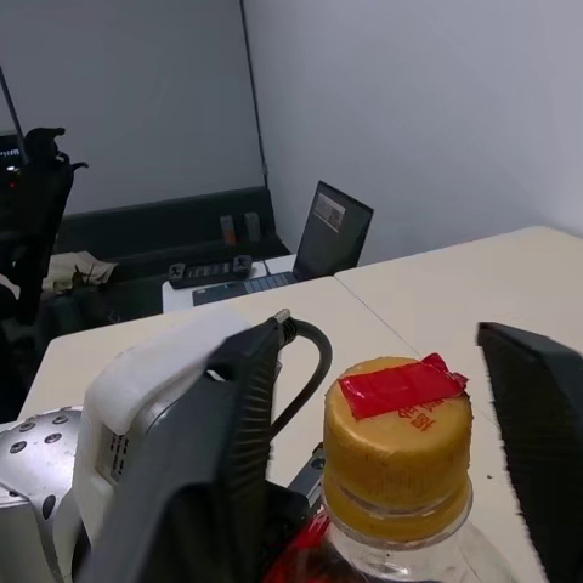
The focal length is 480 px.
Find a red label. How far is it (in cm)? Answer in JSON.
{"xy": [407, 389], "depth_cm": 9.5}
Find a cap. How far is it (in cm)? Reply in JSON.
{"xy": [397, 486], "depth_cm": 8.5}
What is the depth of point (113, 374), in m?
0.109
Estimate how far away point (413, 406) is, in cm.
9.1
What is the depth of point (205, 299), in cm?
103.0
